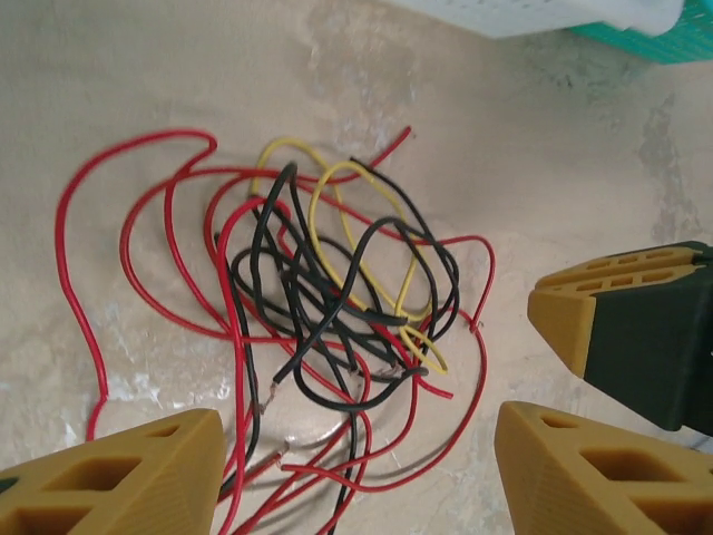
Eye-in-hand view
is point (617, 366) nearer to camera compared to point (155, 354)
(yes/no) Yes.
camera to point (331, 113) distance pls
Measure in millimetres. Around 241 mm.
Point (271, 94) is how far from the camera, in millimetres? I'd say 222 mm.
